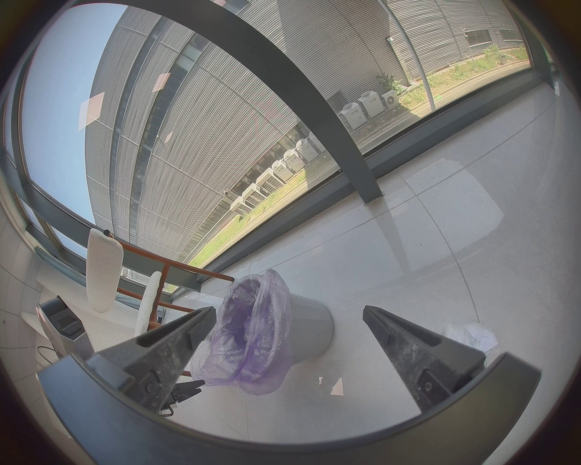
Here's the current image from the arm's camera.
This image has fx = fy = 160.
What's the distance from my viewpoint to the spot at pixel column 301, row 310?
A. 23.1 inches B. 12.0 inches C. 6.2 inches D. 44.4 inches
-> B. 12.0 inches
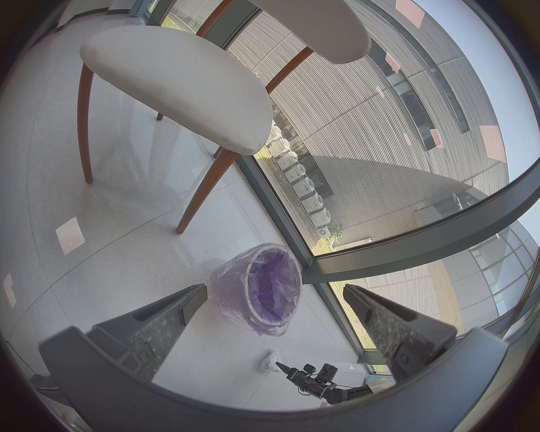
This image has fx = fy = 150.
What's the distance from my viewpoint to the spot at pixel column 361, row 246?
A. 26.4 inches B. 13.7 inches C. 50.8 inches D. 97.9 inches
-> A. 26.4 inches
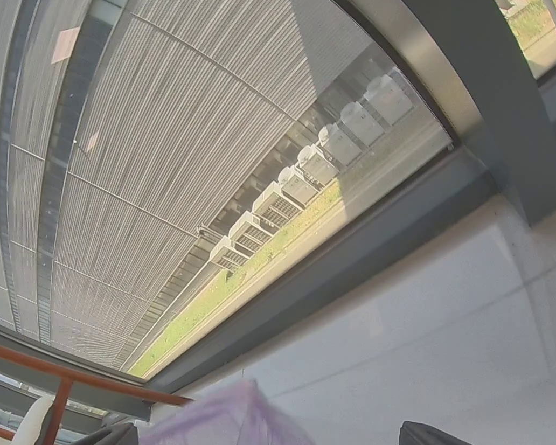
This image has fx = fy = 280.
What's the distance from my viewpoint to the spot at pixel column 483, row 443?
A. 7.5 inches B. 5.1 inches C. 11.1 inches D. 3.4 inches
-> A. 7.5 inches
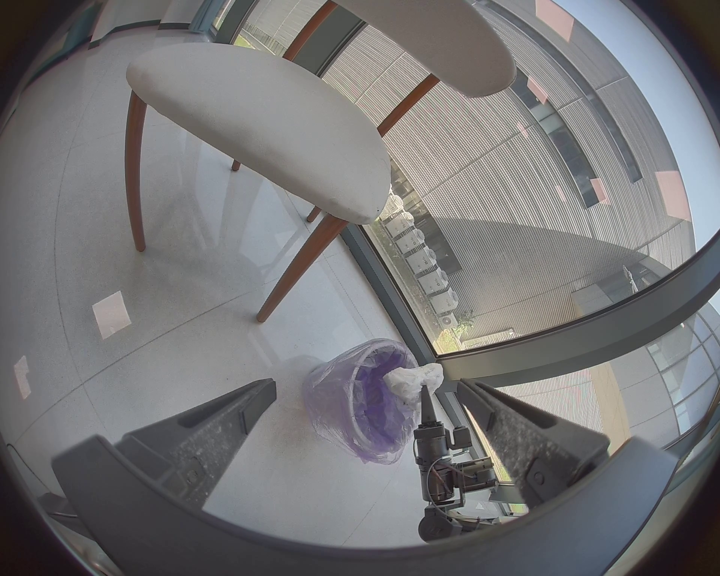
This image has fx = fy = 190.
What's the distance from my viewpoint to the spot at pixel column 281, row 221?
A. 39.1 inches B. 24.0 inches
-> B. 24.0 inches
